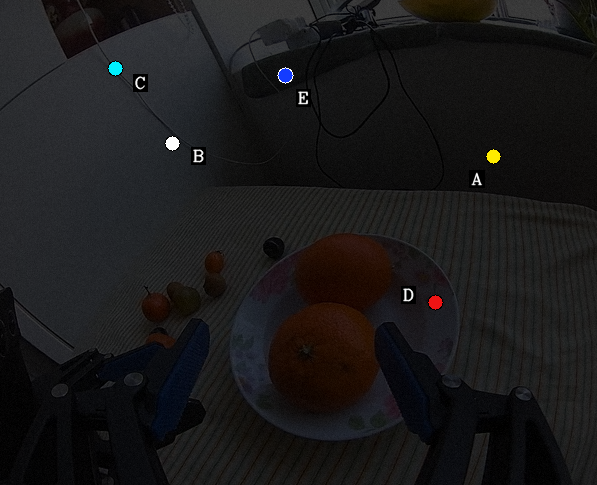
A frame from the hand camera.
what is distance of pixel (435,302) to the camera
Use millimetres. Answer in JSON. {"result_mm": 180}
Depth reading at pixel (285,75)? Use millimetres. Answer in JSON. {"result_mm": 470}
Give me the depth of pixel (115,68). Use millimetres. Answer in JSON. {"result_mm": 335}
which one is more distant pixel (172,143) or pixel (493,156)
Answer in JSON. {"result": "pixel (172,143)"}
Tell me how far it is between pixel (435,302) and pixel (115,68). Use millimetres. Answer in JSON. {"result_mm": 578}
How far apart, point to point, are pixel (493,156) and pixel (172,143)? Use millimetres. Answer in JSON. {"result_mm": 600}
